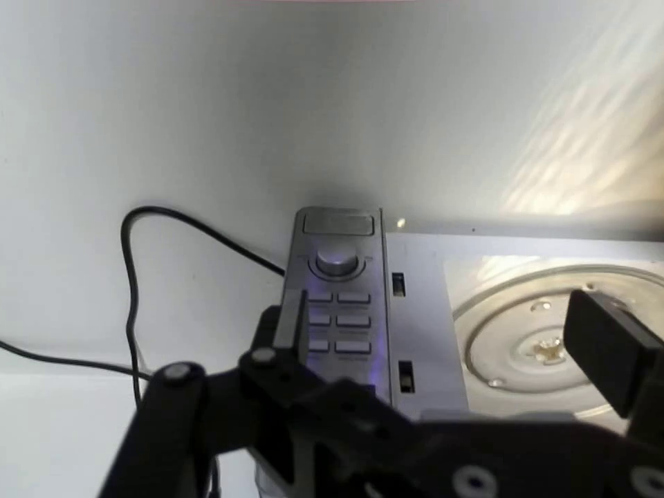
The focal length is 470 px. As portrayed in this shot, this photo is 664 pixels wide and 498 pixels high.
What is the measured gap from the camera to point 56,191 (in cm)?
44.5

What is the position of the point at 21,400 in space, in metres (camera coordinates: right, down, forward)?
(-0.414, 0.202, 0.641)

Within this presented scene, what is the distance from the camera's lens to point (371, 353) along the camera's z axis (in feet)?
1.015

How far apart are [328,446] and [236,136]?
34.9 cm

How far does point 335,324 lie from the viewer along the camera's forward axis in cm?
32.4

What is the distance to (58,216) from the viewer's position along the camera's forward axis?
0.464m

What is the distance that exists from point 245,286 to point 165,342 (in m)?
0.151

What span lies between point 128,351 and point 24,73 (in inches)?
13.97

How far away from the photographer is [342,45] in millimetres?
347

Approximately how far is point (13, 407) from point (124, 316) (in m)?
0.235

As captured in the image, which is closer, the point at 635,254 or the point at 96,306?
the point at 635,254

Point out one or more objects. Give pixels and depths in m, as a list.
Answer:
- button panel (338, 277): 0.360 m

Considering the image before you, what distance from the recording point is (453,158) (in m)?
0.403

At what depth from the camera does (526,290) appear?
44.7cm

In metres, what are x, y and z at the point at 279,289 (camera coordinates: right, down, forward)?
(-0.057, 0.044, 0.518)

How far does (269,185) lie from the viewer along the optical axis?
0.430 meters

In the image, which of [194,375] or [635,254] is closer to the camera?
[194,375]

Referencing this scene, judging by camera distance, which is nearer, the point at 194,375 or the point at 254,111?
the point at 194,375
